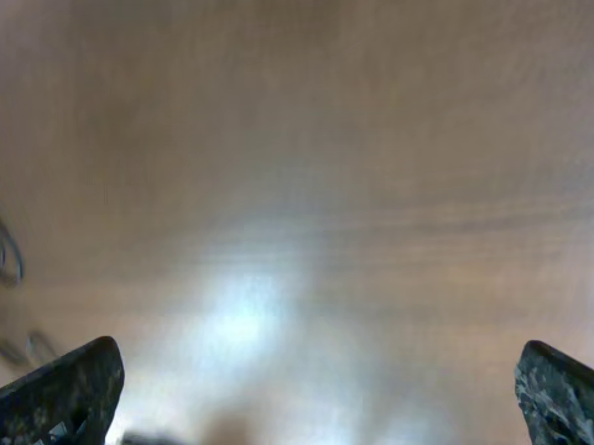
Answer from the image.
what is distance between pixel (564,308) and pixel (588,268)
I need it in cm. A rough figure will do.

about 3 cm

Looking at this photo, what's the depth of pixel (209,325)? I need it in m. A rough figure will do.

about 0.44 m

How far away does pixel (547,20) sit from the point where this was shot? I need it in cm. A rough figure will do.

about 18 cm

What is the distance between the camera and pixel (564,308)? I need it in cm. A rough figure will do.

about 23 cm

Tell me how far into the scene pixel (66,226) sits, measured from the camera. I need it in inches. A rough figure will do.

about 20 in

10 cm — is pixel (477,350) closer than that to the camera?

no

